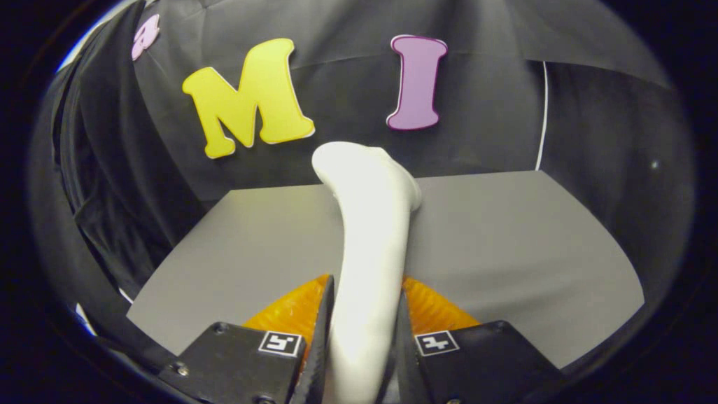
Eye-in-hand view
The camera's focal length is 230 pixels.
sensor-to-pixel <467, 68> distance (mm):
427
pixel <312, 33> / pixel <467, 68> distance (mm):
398
additional distance pixel <182, 169> beyond pixel <312, 33> (mm):
204
distance from pixel <514, 100> to pixel <182, 169> (mm):
1044
viewer distance to pixel <514, 100> (mm):
436
